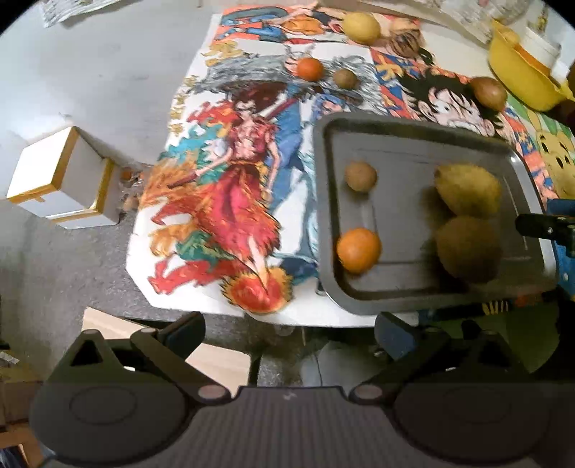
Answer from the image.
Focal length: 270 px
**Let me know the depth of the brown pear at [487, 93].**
10.1 inches

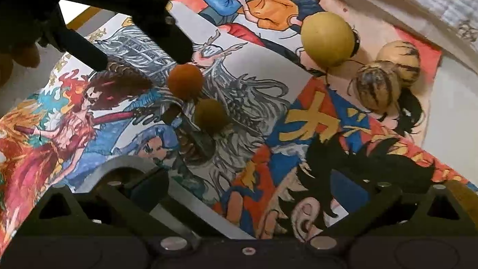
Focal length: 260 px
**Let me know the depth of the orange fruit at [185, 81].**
8.7 inches

